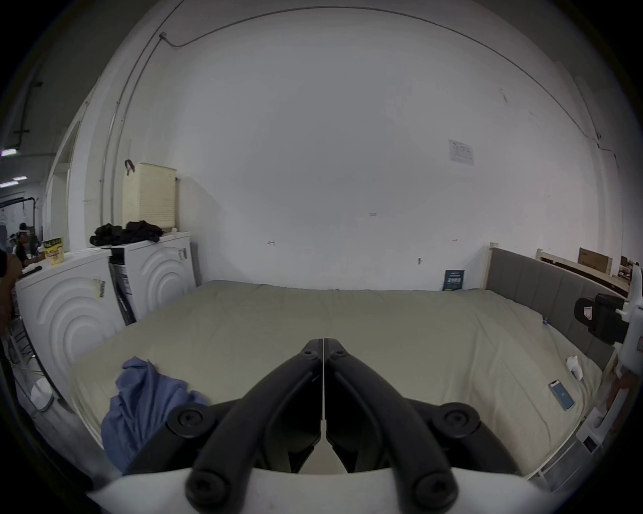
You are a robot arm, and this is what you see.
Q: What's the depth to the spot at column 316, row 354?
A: Approx. 9.1 centimeters.
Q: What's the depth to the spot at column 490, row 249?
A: Approx. 104.2 centimeters.
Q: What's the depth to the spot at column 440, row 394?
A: Approx. 36.0 centimeters.
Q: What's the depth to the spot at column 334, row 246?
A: Approx. 118.9 centimeters.
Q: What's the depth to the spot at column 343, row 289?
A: Approx. 123.9 centimeters.
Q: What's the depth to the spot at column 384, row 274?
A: Approx. 119.9 centimeters.
